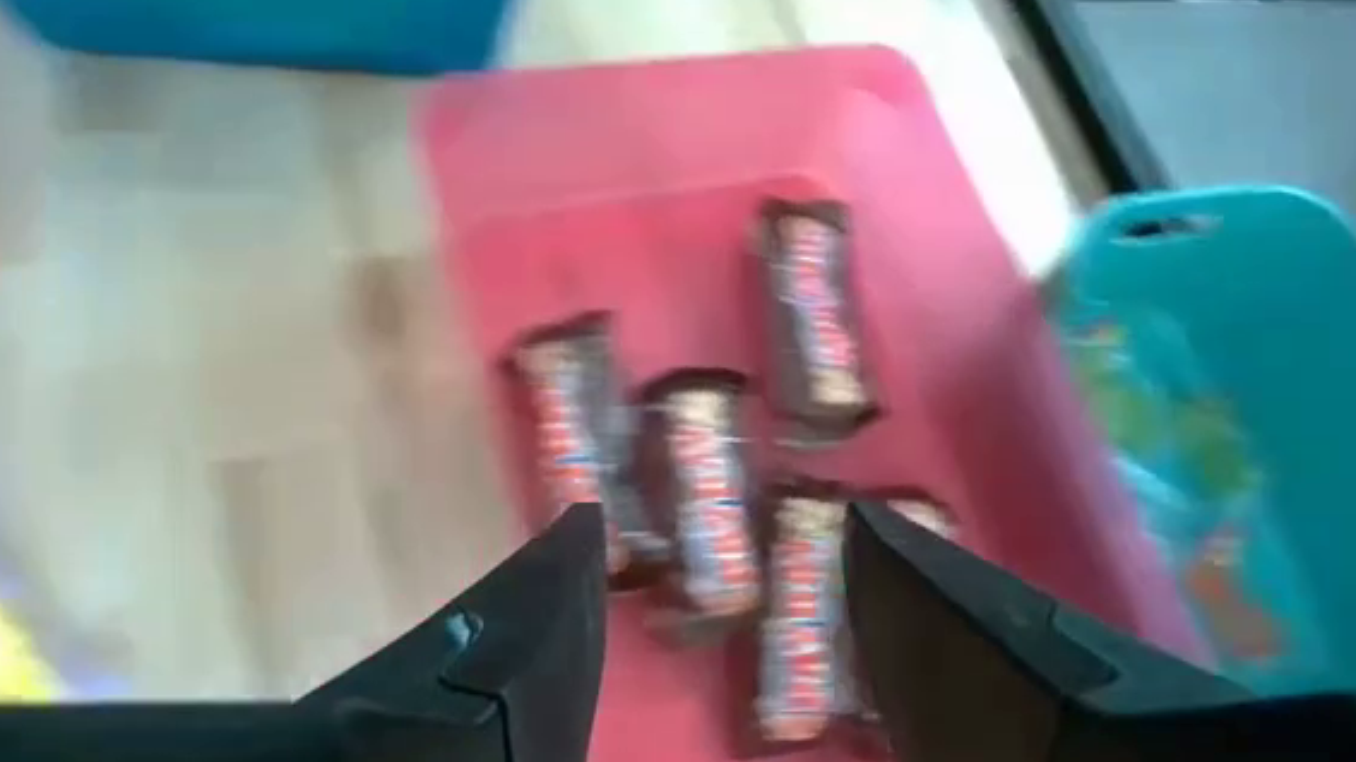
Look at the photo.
Q1. Hey, how wide's the dark brown candy bar at column 823, row 390? Roughly is fine.
A1. 0.03 m

Q2. Camera distance of the teal bin at column 1256, row 366? Roughly is fine.
A2. 0.33 m

Q3. In the real world, how long is the dark brown candy bar at column 823, row 390? Roughly is fine.
A3. 0.10 m

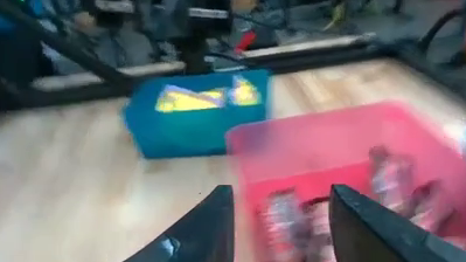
Q4. Hey, how wide's the teal bin at column 175, row 131? Roughly is fine.
A4. 0.17 m

Q5. Camera distance of the teal bin at column 175, row 131? Roughly is fine.
A5. 0.46 m

